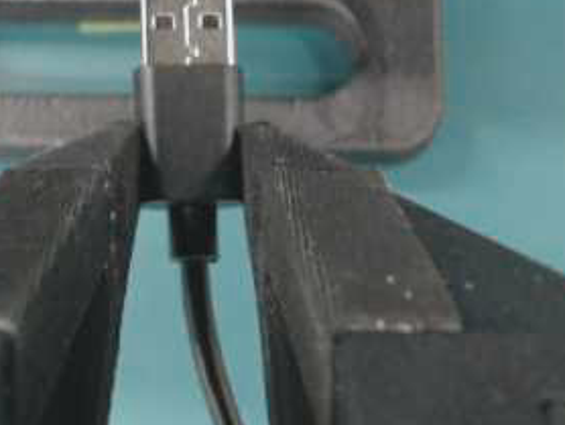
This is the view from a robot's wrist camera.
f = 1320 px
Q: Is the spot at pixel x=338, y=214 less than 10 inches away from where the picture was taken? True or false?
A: True
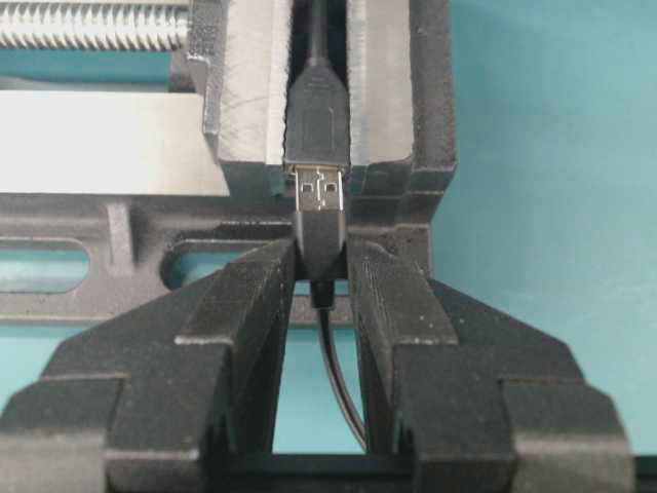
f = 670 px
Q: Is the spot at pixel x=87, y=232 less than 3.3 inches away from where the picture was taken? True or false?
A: False
